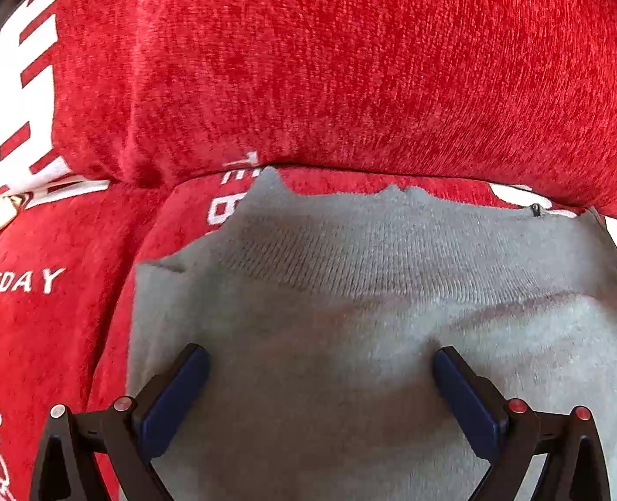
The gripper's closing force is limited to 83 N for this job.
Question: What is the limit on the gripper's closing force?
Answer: The closing force is limited to 83 N.

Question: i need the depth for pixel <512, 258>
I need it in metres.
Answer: 0.132m

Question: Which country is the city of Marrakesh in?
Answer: Morocco

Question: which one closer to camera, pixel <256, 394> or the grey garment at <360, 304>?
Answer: pixel <256, 394>

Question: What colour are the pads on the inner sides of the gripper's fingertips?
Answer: The pads are dark blue.

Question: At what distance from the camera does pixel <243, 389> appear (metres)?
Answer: 0.101m

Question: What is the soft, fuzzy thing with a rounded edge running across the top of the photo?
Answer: A cushion or pillow

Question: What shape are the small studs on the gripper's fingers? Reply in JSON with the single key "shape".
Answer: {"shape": "round"}

